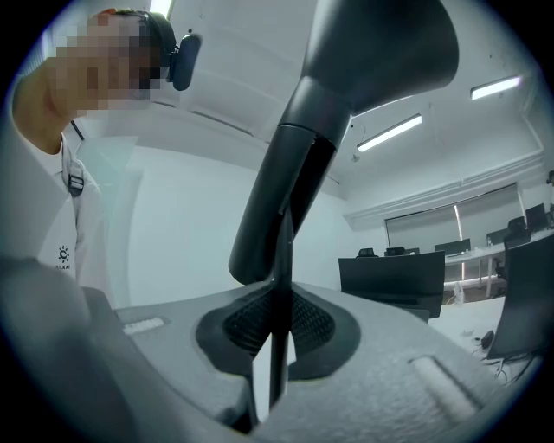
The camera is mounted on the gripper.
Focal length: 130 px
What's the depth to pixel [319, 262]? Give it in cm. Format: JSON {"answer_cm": 231.7}
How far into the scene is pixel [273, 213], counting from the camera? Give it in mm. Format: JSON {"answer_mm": 109}
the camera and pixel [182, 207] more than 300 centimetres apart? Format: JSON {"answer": false}
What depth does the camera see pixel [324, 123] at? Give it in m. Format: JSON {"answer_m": 0.094}
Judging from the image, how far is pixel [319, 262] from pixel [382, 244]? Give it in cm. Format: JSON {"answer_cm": 194.5}
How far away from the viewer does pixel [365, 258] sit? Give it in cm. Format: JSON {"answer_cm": 69.0}
